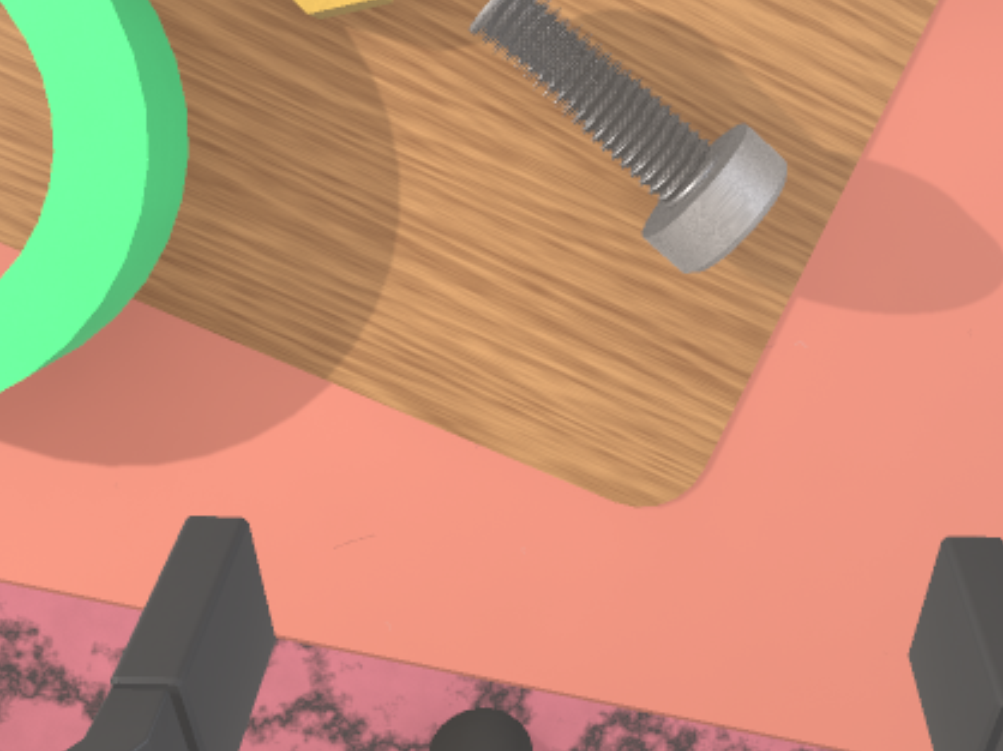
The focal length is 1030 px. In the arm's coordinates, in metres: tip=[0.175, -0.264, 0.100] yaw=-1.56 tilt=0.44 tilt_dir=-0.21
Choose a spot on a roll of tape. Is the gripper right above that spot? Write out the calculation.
Roll of tape: at (94, 116)
Spot straight below the gripper: (558, 397)
Gap right in the image ≈ -0.084 m
Gap up in the image ≈ 0.059 m
Image right, in the arm's axes = (cos(yaw), sin(yaw)) = (cos(-1.56), sin(-1.56)) = (0.011, -1.000)
Image up, in the arm's axes = (-sin(yaw), cos(yaw)) = (1.000, 0.011)
Move = gap right · image right + gap up · image up = -0.084 · (0.011, -1.000) + 0.059 · (1.000, 0.011) = (0.058, 0.085) m
New position = tip + move = (0.175, -0.264) + (0.058, 0.085) = (0.233, -0.179) m
Length of the move = √(0.058² + 0.085²) = 0.103 m
Lined up (within 0.02 m)? 0.103 ≥ 0.02, so no
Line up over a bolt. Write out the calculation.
Bolt: at (644, 133)
Spot straight below the gripper: (558, 397)
Gap right in the image ≈ 0.015 m
Gap up in the image ≈ 0.059 m
Image right, in the arm's axes = (cos(yaw), sin(yaw)) = (cos(-1.56), sin(-1.56)) = (0.011, -1.000)
Image up, in the arm's axes = (-sin(yaw), cos(yaw)) = (1.000, 0.011)
Move = gap right · image right + gap up · image up = 0.015 · (0.011, -1.000) + 0.059 · (1.000, 0.011) = (0.059, -0.014) m
New position = tip + move = (0.175, -0.264) + (0.059, -0.014) = (0.234, -0.278) m
Length of the move = √(0.059² + (-0.014)²) = 0.061 m
Already lined up (within 0.02 m)? 0.061 ≥ 0.02, so no
